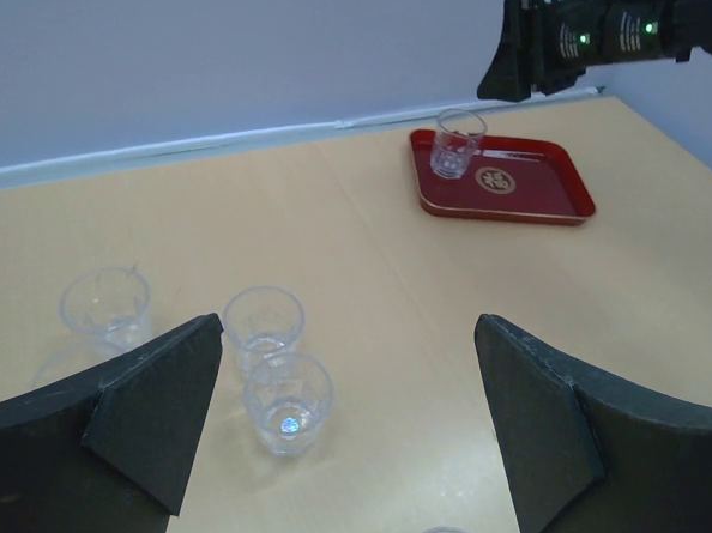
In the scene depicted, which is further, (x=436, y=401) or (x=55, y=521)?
(x=436, y=401)

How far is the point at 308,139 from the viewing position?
2.179ft

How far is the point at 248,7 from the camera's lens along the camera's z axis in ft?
1.72

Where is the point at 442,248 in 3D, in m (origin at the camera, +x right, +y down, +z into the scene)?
(0.101, -0.021, 0.542)

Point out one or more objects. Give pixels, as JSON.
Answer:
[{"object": "glass", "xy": [459, 141]}]

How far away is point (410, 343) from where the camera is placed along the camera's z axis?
1.487 feet

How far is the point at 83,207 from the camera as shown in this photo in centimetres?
51.3

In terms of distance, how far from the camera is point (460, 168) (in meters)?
0.62

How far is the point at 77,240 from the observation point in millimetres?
484

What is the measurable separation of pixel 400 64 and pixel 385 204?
0.23 m

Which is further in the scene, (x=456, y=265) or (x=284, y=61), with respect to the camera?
(x=284, y=61)

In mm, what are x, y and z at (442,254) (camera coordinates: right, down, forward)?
(100, -14, 536)

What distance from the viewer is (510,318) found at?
488mm

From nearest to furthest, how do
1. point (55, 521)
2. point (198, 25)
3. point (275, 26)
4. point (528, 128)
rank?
point (55, 521) < point (198, 25) < point (275, 26) < point (528, 128)

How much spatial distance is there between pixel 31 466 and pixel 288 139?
0.62 metres

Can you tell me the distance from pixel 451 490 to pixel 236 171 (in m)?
0.43

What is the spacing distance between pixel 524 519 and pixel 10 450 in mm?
103

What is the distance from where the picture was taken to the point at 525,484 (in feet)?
0.35
